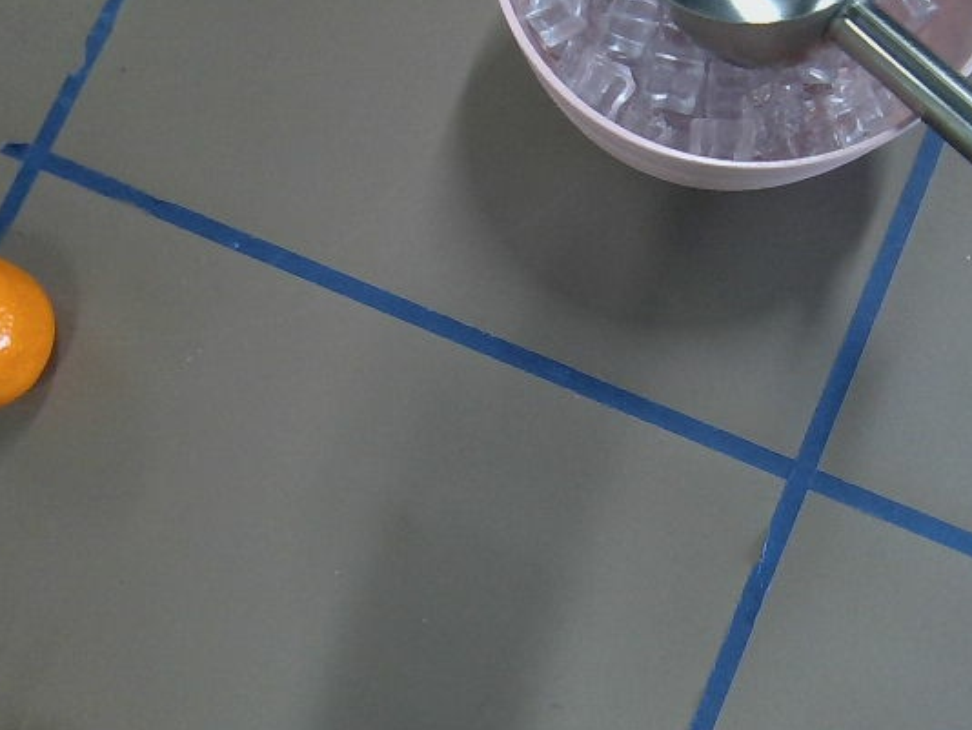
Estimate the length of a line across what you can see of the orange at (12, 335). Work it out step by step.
Actual span ≈ 6.1 cm
Opposite edges: (12, 264), (12, 399)
Apparent span = 399 − 264 = 135 px
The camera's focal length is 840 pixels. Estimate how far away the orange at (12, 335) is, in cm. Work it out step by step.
Distance = focal length × actual span ÷ apparent span = 840 × 6.1 ÷ 135 = 38.0 cm
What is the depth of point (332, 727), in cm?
37.6
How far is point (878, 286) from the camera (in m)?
0.392
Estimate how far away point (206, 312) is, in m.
0.401
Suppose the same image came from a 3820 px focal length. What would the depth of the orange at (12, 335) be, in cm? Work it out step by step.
Distance = focal length × actual span ÷ apparent span = 3820 × 6.1 ÷ 135 = 172.6 cm
